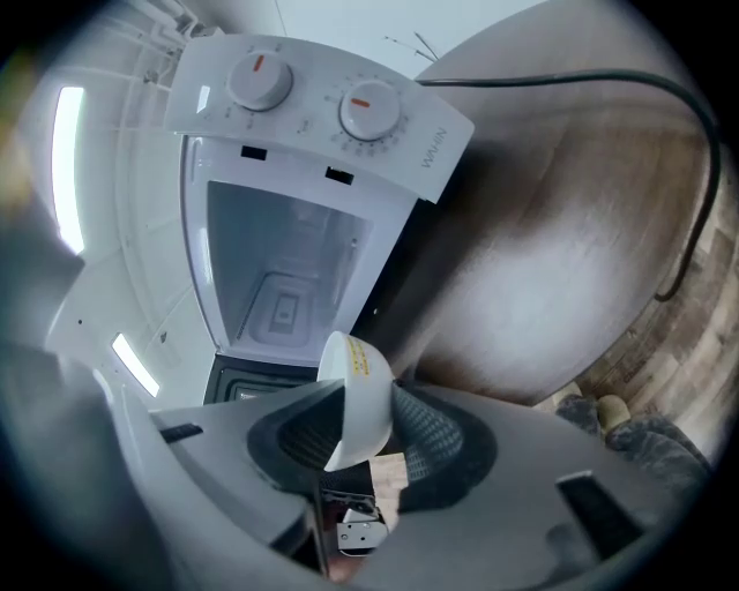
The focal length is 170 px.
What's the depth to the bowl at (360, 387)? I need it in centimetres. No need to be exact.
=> 10 centimetres
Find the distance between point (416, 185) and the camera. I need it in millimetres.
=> 126 millimetres
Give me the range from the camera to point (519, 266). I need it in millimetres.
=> 84 millimetres
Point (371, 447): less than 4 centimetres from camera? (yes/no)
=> No
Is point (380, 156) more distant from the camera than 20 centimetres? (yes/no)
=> No
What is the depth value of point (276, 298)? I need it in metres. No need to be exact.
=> 0.43 metres
